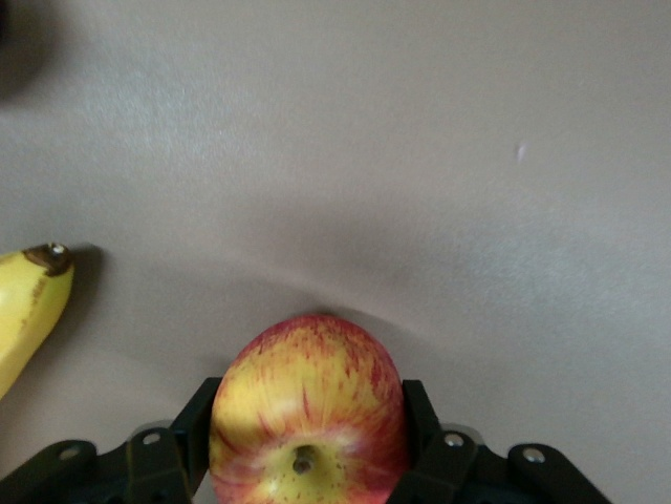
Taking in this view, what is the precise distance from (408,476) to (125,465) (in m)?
0.074

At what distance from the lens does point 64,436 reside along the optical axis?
0.189 metres

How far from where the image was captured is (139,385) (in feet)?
0.613

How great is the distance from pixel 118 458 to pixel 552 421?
0.194 m

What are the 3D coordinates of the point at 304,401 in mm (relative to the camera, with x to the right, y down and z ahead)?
(-10, 43, 122)

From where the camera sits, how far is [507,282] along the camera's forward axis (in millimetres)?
190

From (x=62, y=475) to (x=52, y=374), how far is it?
0.109 m

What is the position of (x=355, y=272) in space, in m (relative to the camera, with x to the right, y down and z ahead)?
(0.008, 0.007, 0.184)

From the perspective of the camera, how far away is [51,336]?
0.593ft

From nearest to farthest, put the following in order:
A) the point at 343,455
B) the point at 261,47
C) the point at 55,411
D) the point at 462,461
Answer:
1. the point at 462,461
2. the point at 343,455
3. the point at 261,47
4. the point at 55,411

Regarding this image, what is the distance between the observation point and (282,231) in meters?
0.179

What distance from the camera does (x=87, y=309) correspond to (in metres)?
0.180

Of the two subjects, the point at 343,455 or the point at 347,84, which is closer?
the point at 343,455

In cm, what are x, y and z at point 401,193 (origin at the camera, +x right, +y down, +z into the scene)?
(2.7, -2.8, 18.0)

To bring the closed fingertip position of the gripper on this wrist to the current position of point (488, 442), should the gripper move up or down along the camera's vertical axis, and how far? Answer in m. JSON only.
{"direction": "down", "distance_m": 0.031}

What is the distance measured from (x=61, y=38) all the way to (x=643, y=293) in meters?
0.280

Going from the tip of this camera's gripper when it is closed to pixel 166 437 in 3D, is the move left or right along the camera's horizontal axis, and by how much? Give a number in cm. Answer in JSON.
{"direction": "left", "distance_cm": 3.8}

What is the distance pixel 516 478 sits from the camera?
10.0 centimetres

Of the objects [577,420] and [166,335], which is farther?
[577,420]

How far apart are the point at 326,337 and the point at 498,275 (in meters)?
0.094

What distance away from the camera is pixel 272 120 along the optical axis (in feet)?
0.561

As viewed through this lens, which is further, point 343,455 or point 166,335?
point 166,335

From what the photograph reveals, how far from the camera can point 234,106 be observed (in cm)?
16.9

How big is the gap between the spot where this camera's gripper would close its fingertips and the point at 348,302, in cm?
4.9

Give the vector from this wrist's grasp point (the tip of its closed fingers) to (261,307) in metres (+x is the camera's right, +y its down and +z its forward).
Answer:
(-0.025, -0.039, 0.020)

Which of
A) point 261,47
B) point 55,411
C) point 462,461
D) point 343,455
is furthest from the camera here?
point 55,411

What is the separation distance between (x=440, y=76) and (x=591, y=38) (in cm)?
6.8
